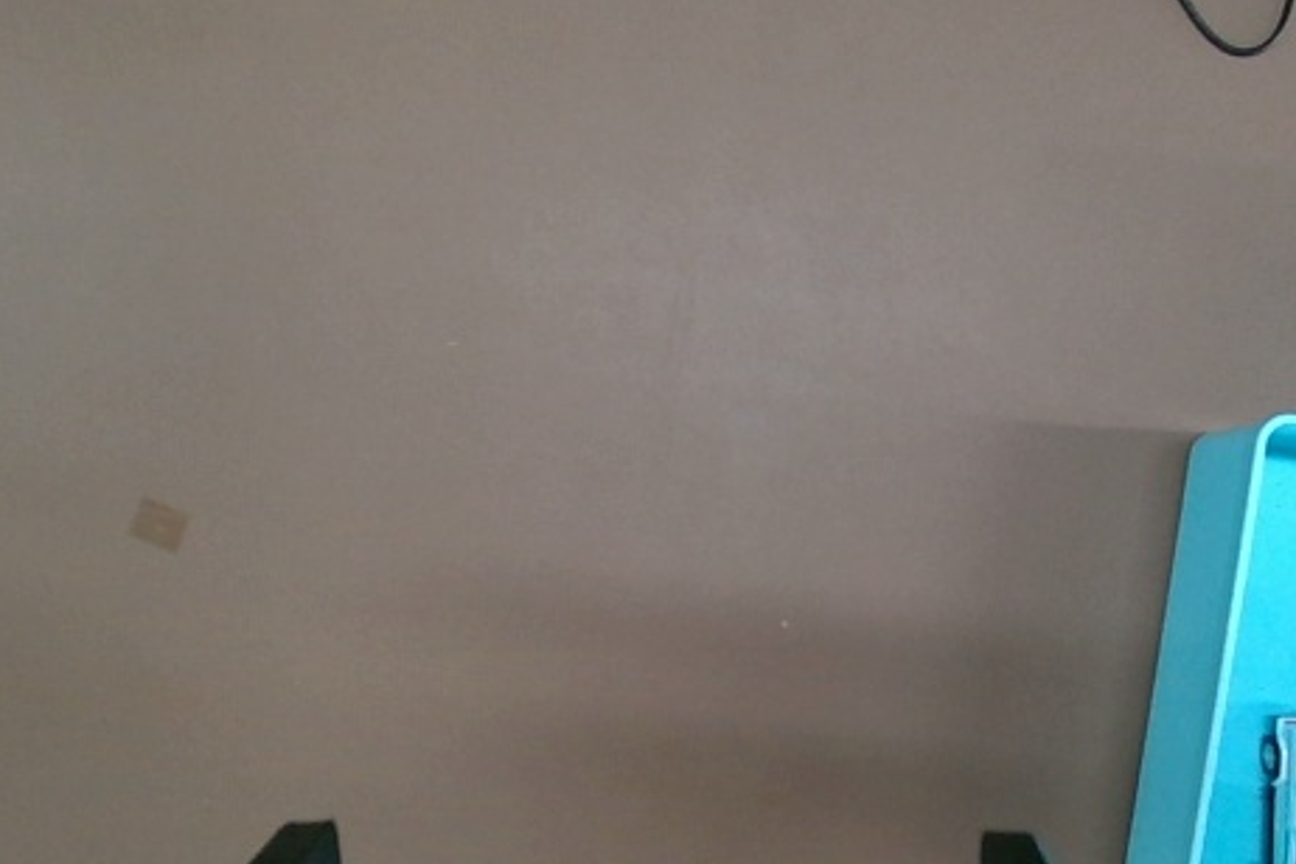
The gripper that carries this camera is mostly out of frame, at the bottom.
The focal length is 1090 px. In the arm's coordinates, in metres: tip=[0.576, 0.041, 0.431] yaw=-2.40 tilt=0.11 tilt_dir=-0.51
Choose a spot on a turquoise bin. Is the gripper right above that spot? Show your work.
Turquoise bin: pixel (1188, 711)
Where the gripper would land: (744, 567)
Error right in the picture ≈ 0.219 m
Error up in the picture ≈ -0.068 m
Picture right, in the arm's axes = (cos(yaw), sin(yaw)) = (cos(-2.40), sin(-2.40)) = (-0.737, -0.675)
Picture up, in the arm's axes = (-sin(yaw), cos(yaw)) = (0.675, -0.737)
Move = error right × picture right + error up × picture up = 0.219 × (-0.737, -0.675) + (-0.068) × (0.675, -0.737) = (-0.207, -0.098) m
Target = tip + move = (0.576, 0.041) + (-0.207, -0.098) = (0.369, -0.057) m
Distance to move = √((-0.207)² + (-0.098)²) = 0.229 m
Lined up (within 0.02 m)? 0.229 ≥ 0.02, so no
